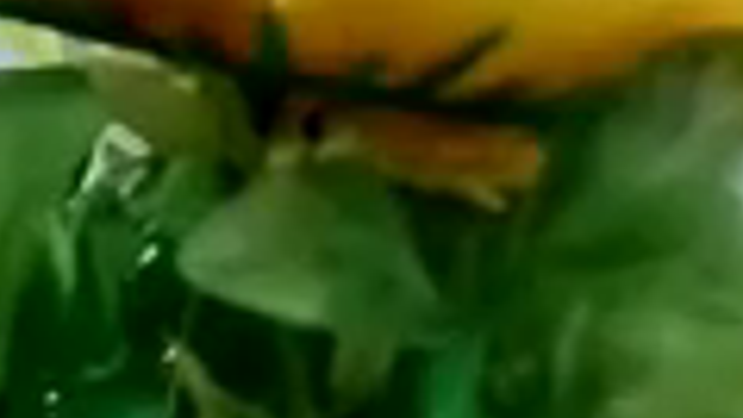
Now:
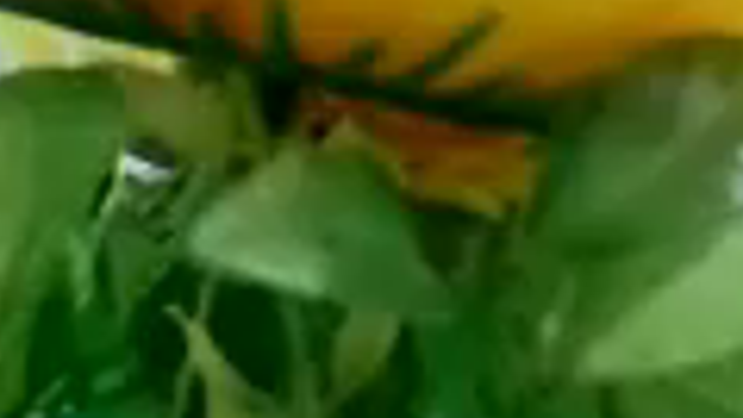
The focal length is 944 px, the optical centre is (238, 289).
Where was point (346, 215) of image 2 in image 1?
moved
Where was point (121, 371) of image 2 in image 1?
moved
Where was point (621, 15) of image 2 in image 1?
moved
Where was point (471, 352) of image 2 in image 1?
moved
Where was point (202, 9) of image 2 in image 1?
moved
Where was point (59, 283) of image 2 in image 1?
moved
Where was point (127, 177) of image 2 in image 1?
moved
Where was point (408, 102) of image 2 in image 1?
moved
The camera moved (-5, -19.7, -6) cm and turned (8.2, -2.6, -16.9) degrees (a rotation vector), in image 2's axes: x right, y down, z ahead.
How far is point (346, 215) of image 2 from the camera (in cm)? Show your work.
Same point in image 1: it moved, so can't triangulate
Estimated depth ≈ 8.2 cm
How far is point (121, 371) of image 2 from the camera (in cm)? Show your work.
Same point in image 1: it moved, so can't triangulate
Estimated depth ≈ 9.0 cm
